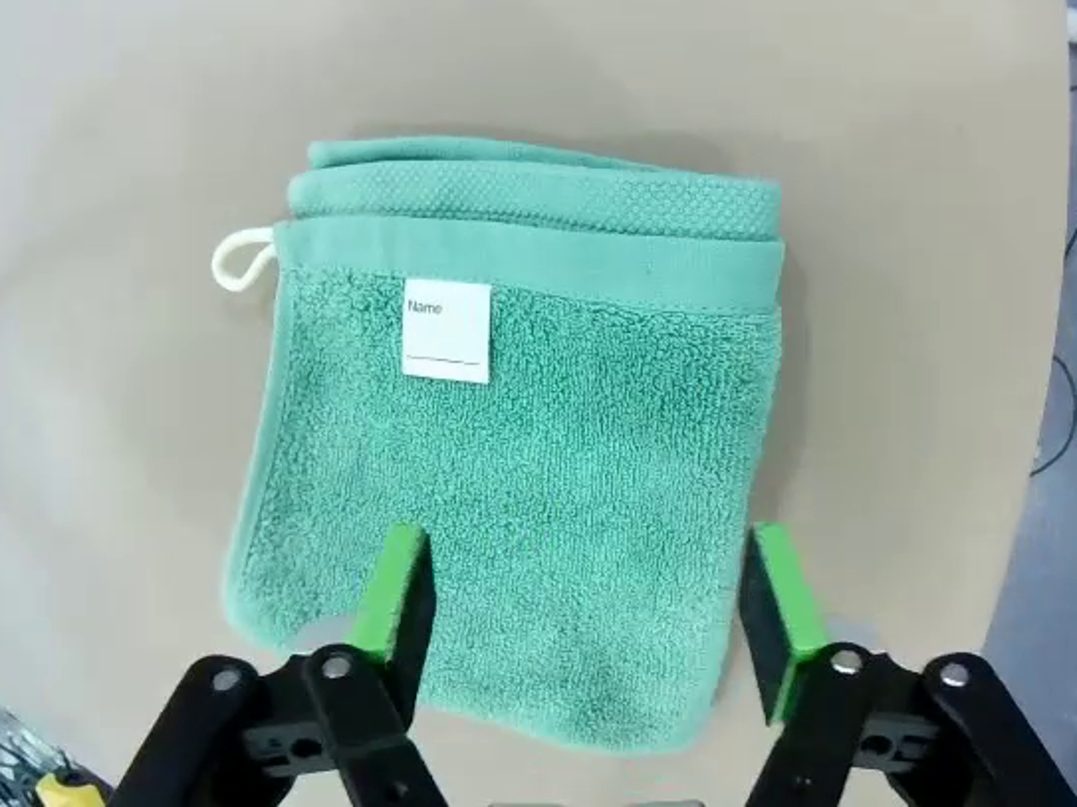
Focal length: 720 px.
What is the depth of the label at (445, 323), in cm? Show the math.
Actual size ≈ 3.0 cm
Endpoints: (444, 380), (447, 283)
Size in the image = √((447 - 444)² + (380 - 283)²) = 97 px
Depth = focal length · actual size / size in the image = 720 · 3.0 / 97 = 22.3 cm
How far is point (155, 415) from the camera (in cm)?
28.2
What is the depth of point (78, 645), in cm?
31.9
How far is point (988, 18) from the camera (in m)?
0.195
